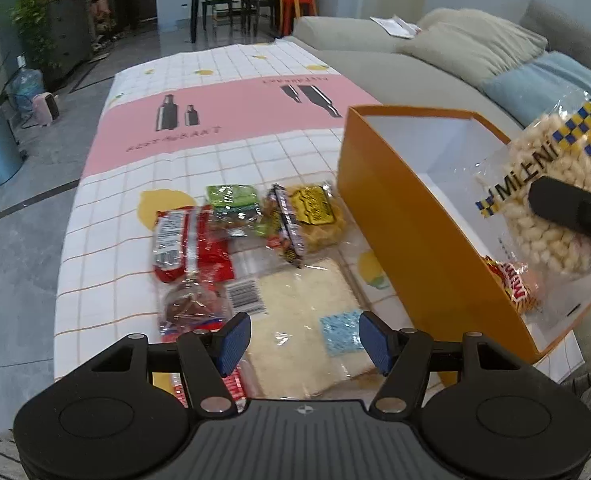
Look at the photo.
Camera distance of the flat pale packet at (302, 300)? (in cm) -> 23.8 cm
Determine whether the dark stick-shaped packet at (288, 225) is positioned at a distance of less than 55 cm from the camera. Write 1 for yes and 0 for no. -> 1
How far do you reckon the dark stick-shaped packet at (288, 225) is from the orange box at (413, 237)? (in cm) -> 10.9 cm
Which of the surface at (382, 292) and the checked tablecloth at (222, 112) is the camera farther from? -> the checked tablecloth at (222, 112)
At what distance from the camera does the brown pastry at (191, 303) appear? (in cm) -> 22.4 cm
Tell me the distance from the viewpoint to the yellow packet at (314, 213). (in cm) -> 30.0 cm
